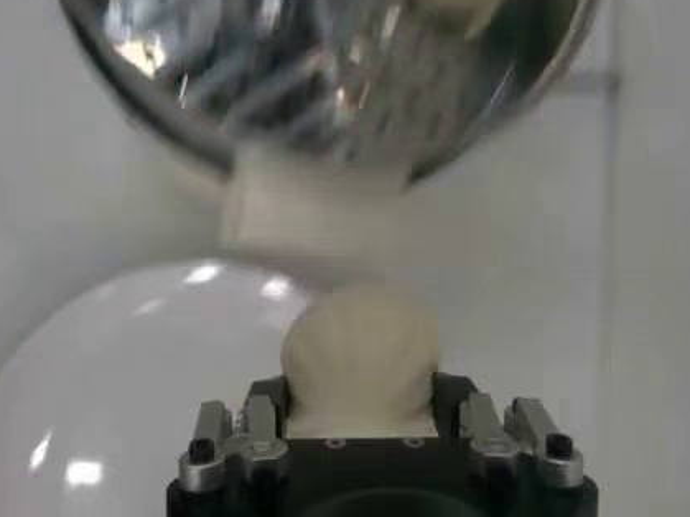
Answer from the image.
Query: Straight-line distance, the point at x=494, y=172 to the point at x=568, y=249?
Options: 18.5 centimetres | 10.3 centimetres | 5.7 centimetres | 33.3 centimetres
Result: 10.3 centimetres
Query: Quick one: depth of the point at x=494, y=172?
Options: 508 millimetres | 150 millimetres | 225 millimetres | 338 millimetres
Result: 508 millimetres
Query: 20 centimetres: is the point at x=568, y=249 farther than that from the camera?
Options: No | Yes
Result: Yes
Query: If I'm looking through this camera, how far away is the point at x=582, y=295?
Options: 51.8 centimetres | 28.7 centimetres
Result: 51.8 centimetres
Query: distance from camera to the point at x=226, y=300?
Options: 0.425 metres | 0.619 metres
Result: 0.425 metres
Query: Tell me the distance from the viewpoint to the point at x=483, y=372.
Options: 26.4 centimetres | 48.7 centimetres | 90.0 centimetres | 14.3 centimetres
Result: 48.7 centimetres
